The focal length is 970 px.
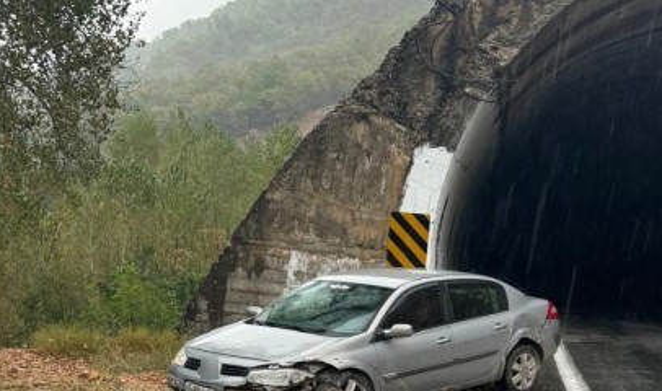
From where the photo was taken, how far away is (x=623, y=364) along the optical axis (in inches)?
509

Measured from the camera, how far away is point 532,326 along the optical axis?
34.1 feet

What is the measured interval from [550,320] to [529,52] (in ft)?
18.5

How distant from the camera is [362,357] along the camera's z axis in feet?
28.6

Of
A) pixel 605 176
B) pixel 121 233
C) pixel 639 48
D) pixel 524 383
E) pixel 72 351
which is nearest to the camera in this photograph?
pixel 524 383

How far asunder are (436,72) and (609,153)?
1728 centimetres

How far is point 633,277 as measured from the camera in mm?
37959

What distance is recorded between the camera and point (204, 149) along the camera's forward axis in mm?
36336

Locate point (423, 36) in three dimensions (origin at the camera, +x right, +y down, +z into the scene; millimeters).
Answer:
(1454, -2504, 15225)

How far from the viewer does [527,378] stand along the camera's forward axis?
10.2 m

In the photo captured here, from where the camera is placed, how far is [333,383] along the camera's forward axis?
8.50 m

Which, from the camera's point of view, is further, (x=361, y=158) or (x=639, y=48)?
(x=639, y=48)

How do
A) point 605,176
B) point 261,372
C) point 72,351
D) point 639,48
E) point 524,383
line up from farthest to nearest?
point 605,176, point 639,48, point 72,351, point 524,383, point 261,372

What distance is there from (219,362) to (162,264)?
46.9 ft

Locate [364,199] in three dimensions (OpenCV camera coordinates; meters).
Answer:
(0.51, 0.06, 14.58)

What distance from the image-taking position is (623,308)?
2532 cm

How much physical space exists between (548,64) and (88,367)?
9.23 m

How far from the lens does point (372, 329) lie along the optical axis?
8.95 metres

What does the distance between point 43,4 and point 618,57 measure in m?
11.8

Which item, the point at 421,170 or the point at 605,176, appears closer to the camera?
the point at 421,170

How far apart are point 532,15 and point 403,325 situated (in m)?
7.30

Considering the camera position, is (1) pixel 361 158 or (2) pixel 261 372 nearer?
(2) pixel 261 372

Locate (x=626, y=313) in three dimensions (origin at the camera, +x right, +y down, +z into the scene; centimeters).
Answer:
(731, 293, 2330)
